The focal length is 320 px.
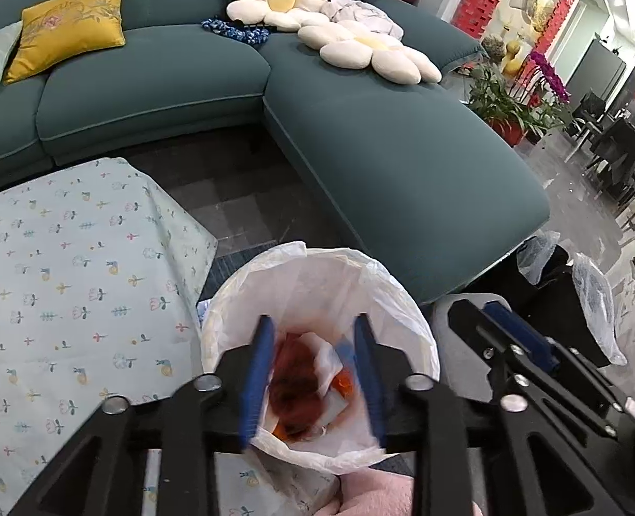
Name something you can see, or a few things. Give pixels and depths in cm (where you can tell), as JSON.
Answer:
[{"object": "dark red scrunchie", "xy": [294, 385]}, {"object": "teal corner sofa", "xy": [389, 152], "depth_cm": 65.1}, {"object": "floral tablecloth", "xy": [27, 307]}, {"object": "white bag", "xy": [395, 297], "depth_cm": 37.9}]

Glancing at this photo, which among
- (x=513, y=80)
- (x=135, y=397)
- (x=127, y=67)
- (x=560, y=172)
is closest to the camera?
(x=135, y=397)

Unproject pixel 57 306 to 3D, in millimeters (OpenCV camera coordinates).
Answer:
(-294, 61, 270)

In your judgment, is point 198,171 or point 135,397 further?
point 198,171

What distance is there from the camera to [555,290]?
719 mm

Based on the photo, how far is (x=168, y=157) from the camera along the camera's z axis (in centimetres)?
102.0

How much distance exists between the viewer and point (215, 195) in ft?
3.250

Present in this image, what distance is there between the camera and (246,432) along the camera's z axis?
0.225 ft

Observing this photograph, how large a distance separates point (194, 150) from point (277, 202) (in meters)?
0.388

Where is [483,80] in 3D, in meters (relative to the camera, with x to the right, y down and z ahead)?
(0.929, -0.963, 1.392)

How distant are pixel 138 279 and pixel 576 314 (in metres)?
0.949

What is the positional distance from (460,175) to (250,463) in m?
0.706

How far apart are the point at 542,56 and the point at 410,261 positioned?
2.005 metres

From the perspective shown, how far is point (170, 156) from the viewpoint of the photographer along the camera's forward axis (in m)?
1.023

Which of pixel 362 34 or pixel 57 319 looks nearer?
pixel 57 319

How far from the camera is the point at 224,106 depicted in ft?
2.698

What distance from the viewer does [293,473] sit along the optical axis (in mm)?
340

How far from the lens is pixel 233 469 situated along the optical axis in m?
0.242
